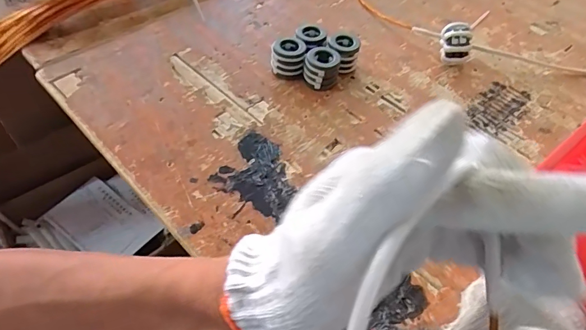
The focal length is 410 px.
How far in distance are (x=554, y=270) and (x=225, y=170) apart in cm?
36.6

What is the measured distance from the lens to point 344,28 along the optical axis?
68.8 cm

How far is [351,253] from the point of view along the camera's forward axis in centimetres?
14.8

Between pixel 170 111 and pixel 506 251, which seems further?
pixel 170 111

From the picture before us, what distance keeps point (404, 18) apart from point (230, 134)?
1.363 feet

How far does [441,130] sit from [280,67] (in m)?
0.476

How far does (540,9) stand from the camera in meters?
0.790

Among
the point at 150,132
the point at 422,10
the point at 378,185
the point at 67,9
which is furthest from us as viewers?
the point at 422,10

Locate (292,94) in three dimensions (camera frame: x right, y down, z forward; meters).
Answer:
(0.000, -0.100, 0.578)

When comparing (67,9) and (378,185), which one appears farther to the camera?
(67,9)

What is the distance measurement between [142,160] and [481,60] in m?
0.537

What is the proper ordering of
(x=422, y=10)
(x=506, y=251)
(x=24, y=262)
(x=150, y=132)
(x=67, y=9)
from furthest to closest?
1. (x=422, y=10)
2. (x=67, y=9)
3. (x=150, y=132)
4. (x=24, y=262)
5. (x=506, y=251)

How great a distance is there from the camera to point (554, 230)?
0.149 meters

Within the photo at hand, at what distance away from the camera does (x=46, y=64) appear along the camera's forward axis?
1.957ft

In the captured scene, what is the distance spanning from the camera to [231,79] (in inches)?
23.30

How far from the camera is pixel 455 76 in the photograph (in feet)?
2.079

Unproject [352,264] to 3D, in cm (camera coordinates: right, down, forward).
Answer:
(2.2, 3.6, 14.9)

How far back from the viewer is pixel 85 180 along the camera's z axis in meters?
1.008

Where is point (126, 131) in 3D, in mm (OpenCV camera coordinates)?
(-212, -43, 521)

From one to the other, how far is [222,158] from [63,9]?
38.7 centimetres

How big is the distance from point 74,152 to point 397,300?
820mm

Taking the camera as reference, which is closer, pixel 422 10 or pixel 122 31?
pixel 122 31

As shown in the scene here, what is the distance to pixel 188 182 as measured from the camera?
1.556 ft
